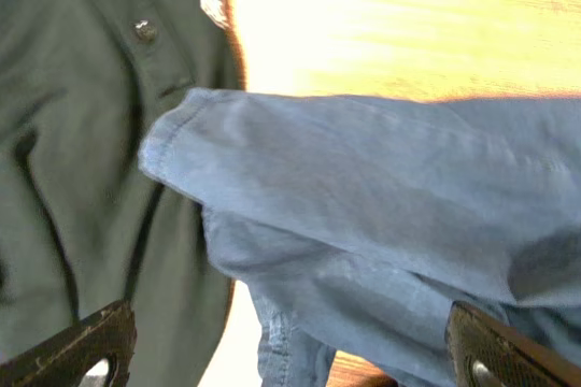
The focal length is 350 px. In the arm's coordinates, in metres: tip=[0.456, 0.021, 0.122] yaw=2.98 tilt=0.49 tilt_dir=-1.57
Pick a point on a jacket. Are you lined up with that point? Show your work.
Jacket: pixel (36, 171)
Going straight down, the gripper lands at: (306, 260)
Gap right in the picture ≈ -0.158 m
Gap up in the picture ≈ 0.048 m
Picture right, in the arm's axes = (cos(yaw), sin(yaw)) = (cos(2.98), sin(2.98)) = (-0.987, 0.161)
Picture up, in the arm's axes = (-sin(yaw), cos(yaw)) = (-0.161, -0.987)
Move = gap right * picture right + gap up * picture up = -0.158 * (-0.987, 0.161) + 0.048 * (-0.161, -0.987) = (0.148, -0.073) m
Target = tip + move = (0.456, 0.021) + (0.148, -0.073) = (0.604, -0.052) m
Distance to move = sqrt(0.148^2 + (-0.073)^2) = 0.165 m
Lined up (within 0.02 m)? 0.165 >= 0.02, so no
